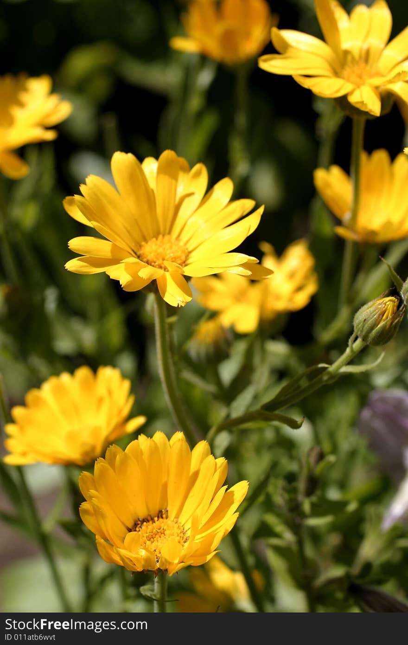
real length of the yellow petal near (136, 193)? Report lengths in cm.
2.7cm

If I'm looking through this camera, how far away is the slender green stalk near (353, 209)? Report lengths in cm.
38.8cm

What width must the gripper clear to close on the yellow petal near (136, 193)? Report lengths in cm.
0.9cm

